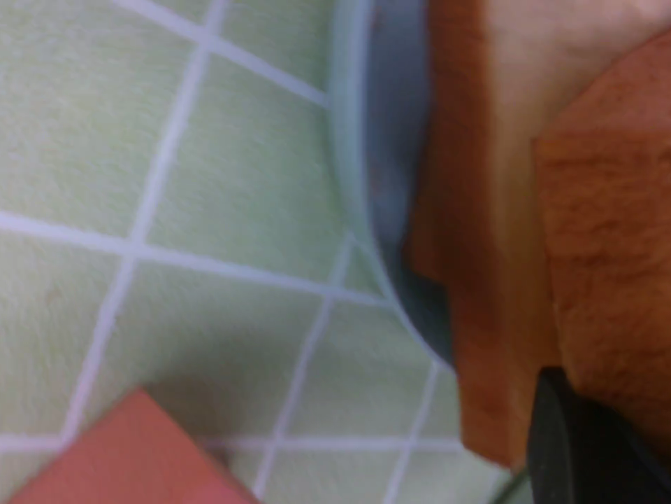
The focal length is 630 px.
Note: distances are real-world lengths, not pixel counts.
**Question:** What's the length of the vector from point (372, 304) to point (307, 254)? Reply in plain English.
**Answer:** About 1.1 inches.

**Question:** Find the distance between point (142, 173) and the camera. Reply in plain English.
**Answer:** 4.5 inches from the camera.

**Question:** What is the distance between the camera and point (435, 237)? Reply in plain English.
**Answer:** Maybe 5.4 inches.

